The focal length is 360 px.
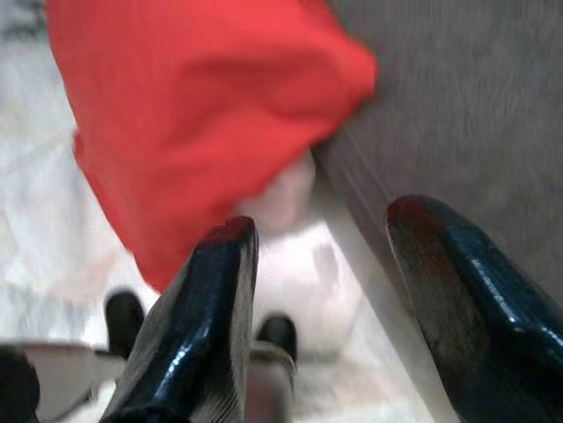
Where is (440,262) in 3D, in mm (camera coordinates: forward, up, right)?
(70, -11, 32)

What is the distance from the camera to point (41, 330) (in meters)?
0.699

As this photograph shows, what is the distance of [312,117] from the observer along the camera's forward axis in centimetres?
26.9

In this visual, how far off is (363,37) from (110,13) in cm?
22.6

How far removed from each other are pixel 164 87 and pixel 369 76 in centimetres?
16.7

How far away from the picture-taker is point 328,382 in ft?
2.082

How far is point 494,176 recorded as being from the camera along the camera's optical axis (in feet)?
0.772

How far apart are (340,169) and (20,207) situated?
2.347ft

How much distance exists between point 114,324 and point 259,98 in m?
0.536

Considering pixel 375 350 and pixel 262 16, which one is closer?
pixel 262 16

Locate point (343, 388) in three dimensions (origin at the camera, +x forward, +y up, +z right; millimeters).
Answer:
(631, -320, 113)

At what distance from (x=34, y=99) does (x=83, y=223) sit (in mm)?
321

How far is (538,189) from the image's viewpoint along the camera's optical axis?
228 mm

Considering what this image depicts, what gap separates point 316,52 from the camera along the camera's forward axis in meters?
0.241

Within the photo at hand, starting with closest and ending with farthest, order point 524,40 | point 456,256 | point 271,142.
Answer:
1. point 456,256
2. point 524,40
3. point 271,142

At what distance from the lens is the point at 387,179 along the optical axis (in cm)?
28.6

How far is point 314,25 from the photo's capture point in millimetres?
252

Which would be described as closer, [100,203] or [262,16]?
[262,16]

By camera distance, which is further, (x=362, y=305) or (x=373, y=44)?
(x=362, y=305)

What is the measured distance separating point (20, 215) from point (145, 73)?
1.990 ft

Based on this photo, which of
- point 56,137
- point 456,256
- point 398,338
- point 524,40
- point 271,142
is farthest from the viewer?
point 56,137

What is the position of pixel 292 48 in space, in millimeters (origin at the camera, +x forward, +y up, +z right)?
(242, 109, 9)

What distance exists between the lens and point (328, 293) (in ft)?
2.135
